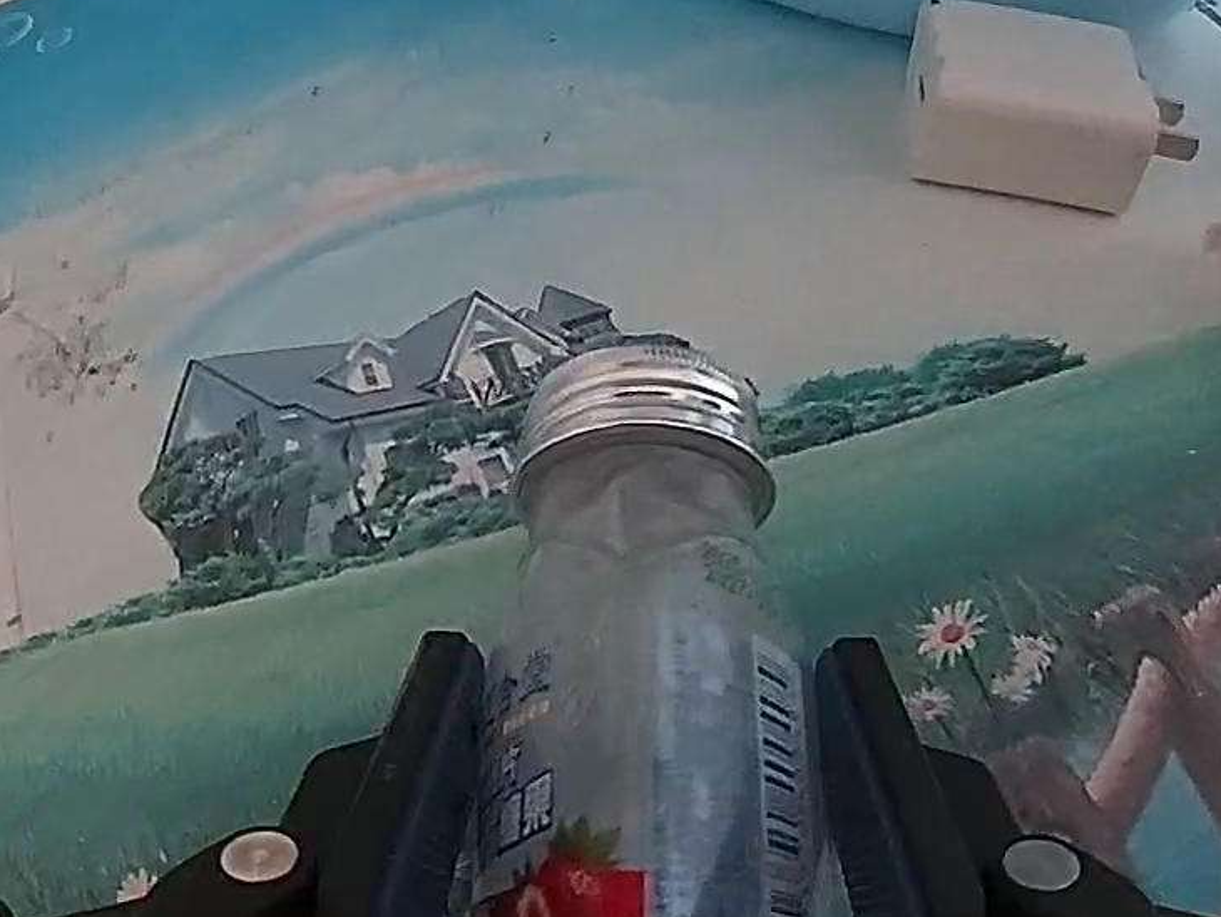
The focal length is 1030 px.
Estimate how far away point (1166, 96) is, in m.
0.219
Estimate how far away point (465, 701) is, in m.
0.099
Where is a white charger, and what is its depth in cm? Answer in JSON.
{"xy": [1022, 104], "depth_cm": 17.3}
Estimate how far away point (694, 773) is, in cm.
9.1
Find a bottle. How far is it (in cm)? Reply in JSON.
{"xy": [651, 814], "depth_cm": 8.7}
